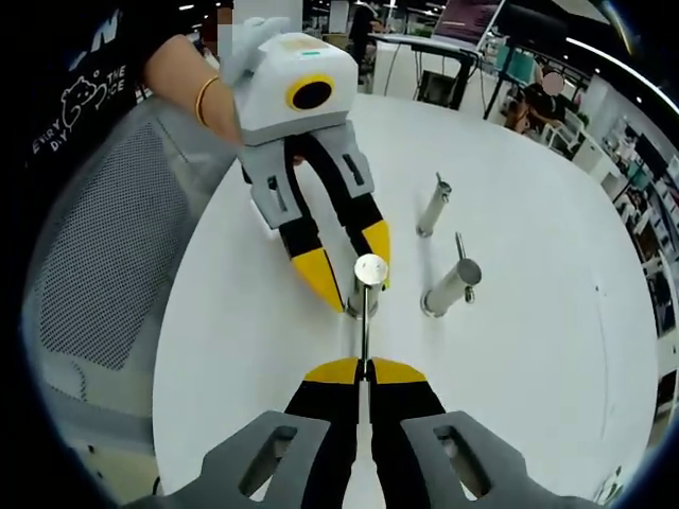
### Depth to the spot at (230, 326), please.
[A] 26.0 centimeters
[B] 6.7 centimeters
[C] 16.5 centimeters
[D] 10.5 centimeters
C

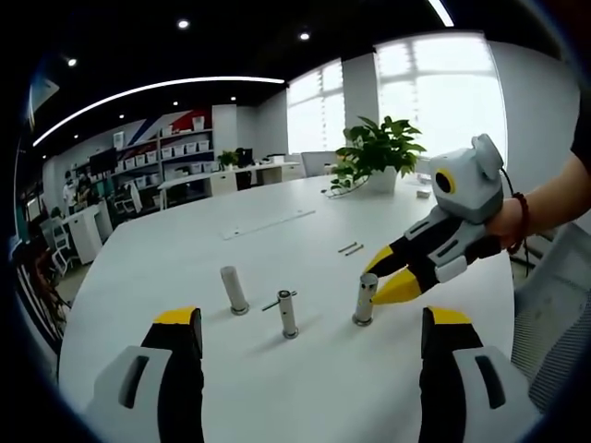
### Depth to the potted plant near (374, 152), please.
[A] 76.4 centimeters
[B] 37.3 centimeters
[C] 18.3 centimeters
A

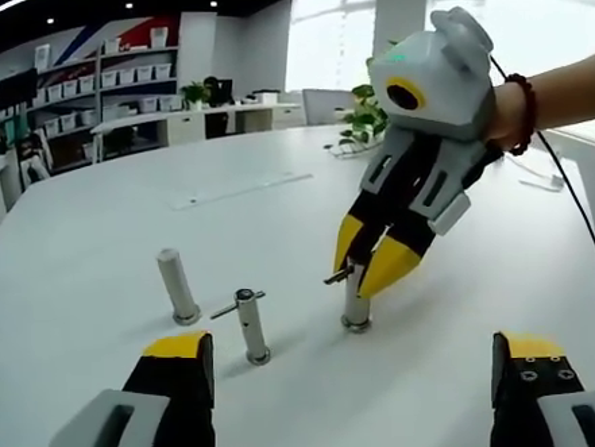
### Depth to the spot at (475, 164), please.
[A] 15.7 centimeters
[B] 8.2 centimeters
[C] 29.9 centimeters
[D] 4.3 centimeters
A

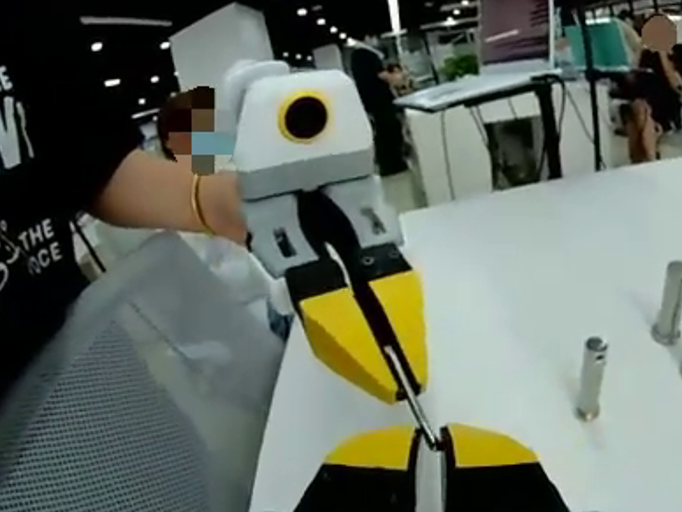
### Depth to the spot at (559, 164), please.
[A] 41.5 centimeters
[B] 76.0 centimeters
B

